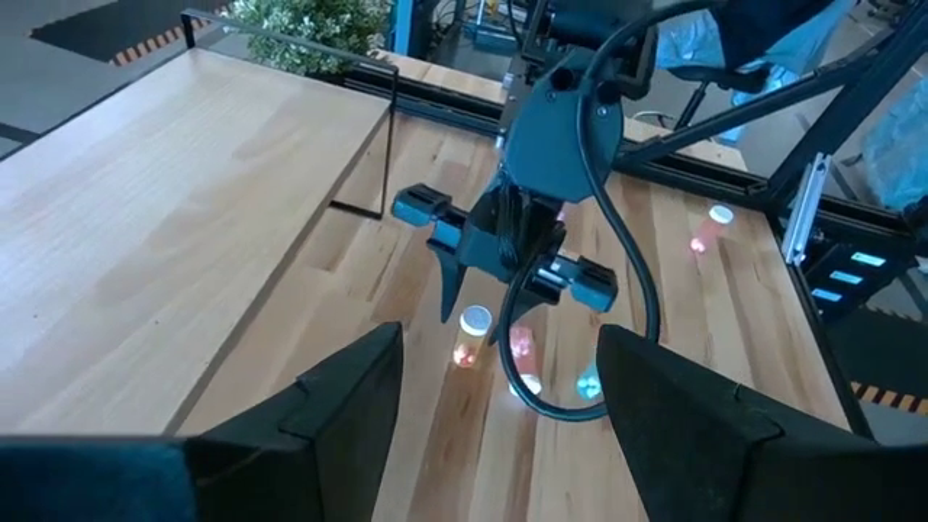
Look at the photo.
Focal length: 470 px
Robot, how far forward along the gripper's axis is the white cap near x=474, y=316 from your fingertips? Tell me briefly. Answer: Around 10.2 in to go.
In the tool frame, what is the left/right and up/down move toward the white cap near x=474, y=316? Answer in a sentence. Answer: It's 0.2 in left and 4.7 in down in the gripper's frame.
